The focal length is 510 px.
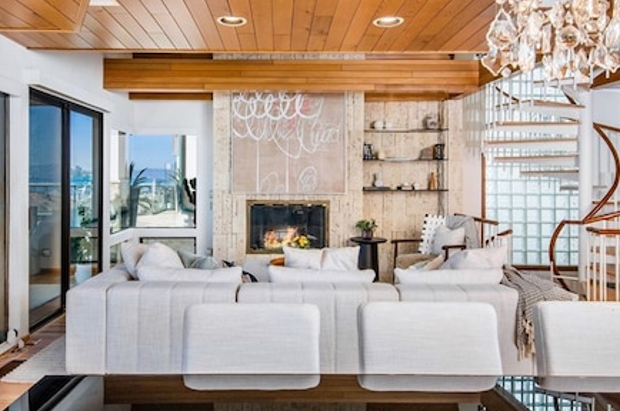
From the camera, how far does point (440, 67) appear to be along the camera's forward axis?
627 centimetres

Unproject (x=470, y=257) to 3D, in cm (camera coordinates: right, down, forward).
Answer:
(110, 35, 372)

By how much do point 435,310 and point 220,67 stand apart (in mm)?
4808

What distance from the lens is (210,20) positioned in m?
3.21

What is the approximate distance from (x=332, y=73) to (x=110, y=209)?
3211 mm

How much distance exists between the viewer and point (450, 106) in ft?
23.3

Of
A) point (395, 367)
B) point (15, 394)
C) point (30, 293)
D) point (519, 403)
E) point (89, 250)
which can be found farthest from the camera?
point (89, 250)

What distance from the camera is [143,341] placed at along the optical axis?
3192mm

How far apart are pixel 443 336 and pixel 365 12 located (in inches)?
79.4

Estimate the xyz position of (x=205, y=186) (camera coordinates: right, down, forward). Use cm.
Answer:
(-148, -27, 708)

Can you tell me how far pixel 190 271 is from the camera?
3.39 m

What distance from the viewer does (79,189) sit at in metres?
5.30

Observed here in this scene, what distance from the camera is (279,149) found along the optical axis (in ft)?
22.1

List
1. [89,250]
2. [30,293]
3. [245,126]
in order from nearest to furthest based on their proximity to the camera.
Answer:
[30,293]
[89,250]
[245,126]

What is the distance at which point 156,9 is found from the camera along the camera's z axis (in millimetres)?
2993

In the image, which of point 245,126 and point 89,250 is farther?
point 245,126

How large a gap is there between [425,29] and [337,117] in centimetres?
329

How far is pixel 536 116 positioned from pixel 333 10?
16.3ft

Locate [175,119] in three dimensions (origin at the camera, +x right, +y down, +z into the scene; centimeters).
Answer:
(-191, -122, 700)

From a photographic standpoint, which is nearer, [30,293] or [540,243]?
[30,293]

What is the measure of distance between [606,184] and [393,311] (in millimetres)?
5775

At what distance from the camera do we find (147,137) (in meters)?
7.00

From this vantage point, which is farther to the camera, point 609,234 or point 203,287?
point 609,234
